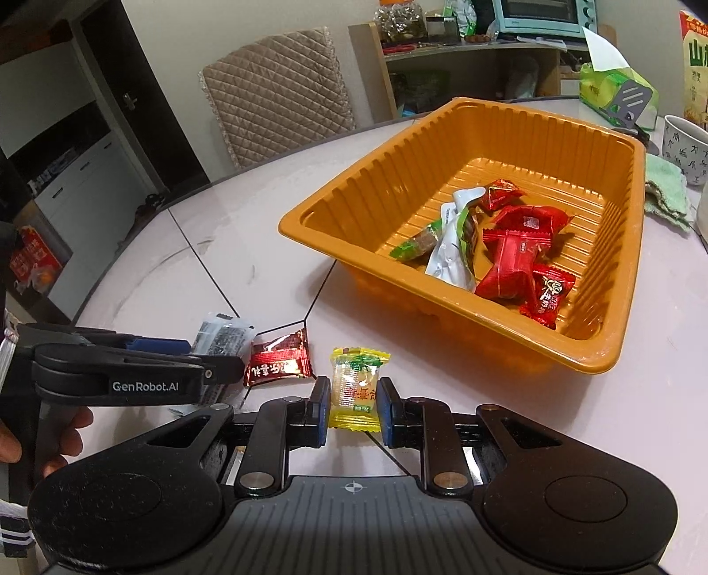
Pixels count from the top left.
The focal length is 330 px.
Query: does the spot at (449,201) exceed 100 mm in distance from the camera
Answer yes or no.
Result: Yes
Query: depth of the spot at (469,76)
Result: The spot at (469,76) sits about 1031 mm away.
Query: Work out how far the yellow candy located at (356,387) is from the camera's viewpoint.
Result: Close to 142 mm.
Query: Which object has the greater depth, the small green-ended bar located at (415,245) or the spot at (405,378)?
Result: I think the small green-ended bar located at (415,245).
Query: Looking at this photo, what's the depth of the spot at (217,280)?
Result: Approximately 313 mm.
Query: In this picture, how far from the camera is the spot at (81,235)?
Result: Looks like 1668 mm.
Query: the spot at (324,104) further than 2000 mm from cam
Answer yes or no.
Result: No
